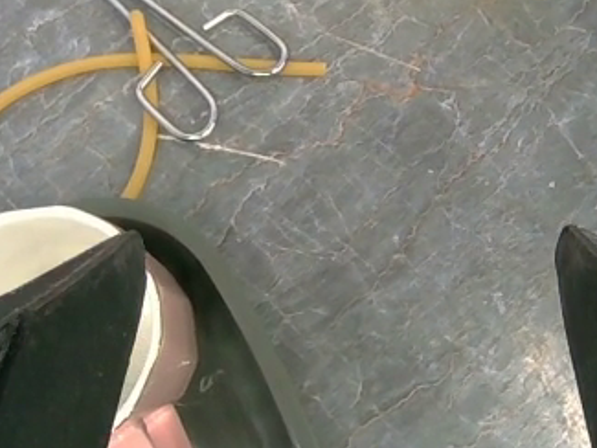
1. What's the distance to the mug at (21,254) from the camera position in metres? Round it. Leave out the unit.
0.25
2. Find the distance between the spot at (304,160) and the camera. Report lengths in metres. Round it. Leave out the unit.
0.37
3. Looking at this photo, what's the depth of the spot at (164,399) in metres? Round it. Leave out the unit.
0.28
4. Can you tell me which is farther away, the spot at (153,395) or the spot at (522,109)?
spot at (522,109)
